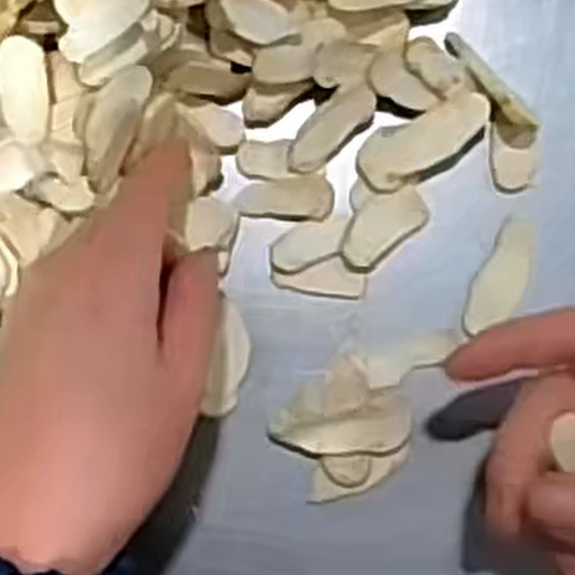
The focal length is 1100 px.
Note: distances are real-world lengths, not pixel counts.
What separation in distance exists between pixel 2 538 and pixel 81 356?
5.4 cm

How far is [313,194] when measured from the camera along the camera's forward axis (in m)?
0.402

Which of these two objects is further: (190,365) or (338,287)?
(338,287)

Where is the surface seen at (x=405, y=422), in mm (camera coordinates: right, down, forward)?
(40, 46, 394)

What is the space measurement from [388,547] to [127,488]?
122 millimetres

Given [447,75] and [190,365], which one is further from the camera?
[447,75]

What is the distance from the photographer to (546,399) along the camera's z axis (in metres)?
0.333

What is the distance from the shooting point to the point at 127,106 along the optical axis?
1.170 ft

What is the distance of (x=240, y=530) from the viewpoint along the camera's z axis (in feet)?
1.323

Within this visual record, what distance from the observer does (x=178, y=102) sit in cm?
38.2

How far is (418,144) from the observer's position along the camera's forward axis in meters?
0.398

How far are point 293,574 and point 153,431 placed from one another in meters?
0.108

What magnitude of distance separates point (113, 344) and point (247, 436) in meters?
0.100

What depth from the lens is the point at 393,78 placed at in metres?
0.394

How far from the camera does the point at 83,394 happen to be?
12.31 inches

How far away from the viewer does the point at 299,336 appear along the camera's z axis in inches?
15.85

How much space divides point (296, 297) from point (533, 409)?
0.103 meters

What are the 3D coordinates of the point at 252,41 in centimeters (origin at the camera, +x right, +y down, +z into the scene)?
(-1.2, -8.7, 38.3)

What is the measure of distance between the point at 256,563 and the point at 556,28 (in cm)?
22.4

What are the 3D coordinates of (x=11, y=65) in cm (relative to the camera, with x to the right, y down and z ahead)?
(-9.2, -7.4, 35.5)
